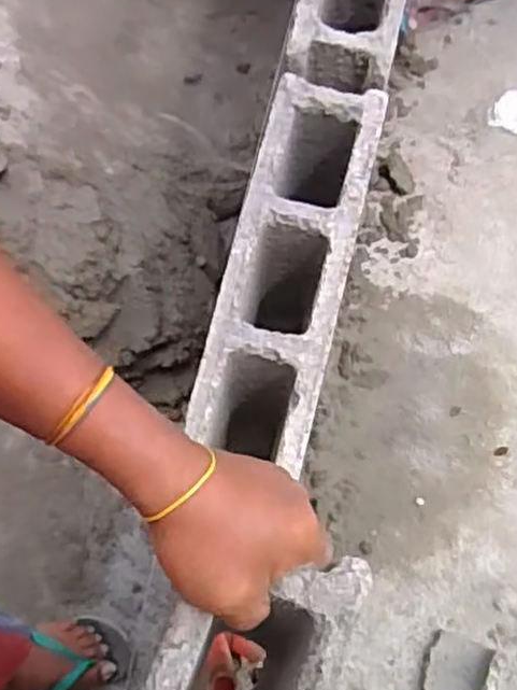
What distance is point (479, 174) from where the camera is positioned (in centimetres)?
151.1

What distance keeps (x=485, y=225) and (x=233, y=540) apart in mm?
1215

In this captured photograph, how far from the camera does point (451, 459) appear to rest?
131.0 cm

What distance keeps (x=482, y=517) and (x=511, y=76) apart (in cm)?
85.2

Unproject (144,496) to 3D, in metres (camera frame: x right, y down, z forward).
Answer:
(-0.055, 0.074, 0.373)

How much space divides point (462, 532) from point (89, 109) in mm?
1041

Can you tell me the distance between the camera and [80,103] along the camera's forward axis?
5.066 feet

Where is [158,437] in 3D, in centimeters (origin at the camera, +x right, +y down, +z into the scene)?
(-4.8, 4.5, 37.4)

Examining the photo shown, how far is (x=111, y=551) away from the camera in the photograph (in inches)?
48.57

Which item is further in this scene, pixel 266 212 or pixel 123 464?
pixel 266 212

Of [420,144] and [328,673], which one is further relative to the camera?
[420,144]

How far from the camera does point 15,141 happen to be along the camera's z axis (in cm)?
150.3

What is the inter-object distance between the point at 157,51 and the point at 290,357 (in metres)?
1.19

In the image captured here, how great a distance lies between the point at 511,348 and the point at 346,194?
830mm

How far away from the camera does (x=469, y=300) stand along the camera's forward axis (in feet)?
4.66

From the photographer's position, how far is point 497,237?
57.81 inches

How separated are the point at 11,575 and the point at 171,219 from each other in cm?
63.7

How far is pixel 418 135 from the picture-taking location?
1.53 m

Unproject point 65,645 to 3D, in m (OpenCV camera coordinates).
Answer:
(-0.295, 0.458, 1.153)

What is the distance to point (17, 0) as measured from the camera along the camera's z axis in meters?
1.64

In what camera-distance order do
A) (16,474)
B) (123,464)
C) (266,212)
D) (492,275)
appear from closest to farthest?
1. (123,464)
2. (266,212)
3. (16,474)
4. (492,275)

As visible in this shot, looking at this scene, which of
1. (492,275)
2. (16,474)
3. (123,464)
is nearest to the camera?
(123,464)

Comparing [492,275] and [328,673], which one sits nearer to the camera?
[328,673]
